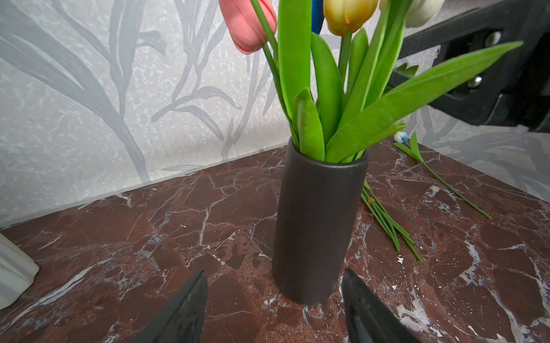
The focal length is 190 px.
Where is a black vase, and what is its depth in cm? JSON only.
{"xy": [321, 188], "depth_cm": 16.2}
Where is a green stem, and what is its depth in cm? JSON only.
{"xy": [432, 172], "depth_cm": 49.9}
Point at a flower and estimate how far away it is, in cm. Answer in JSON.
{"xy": [243, 24], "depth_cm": 12.4}
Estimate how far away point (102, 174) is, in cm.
43.9
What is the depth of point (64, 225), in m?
0.37
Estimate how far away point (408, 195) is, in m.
0.43
